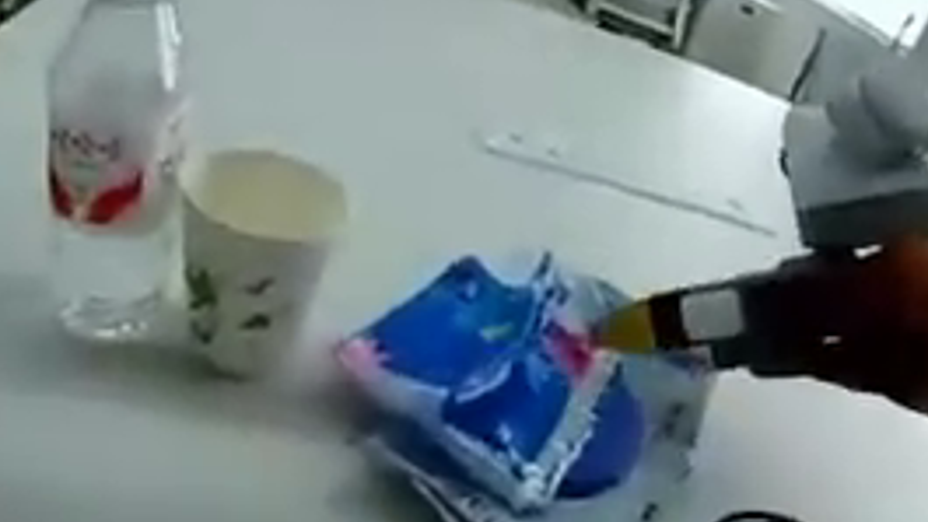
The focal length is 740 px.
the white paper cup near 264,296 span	95 mm
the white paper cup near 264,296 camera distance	279 mm
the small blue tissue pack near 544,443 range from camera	318 mm
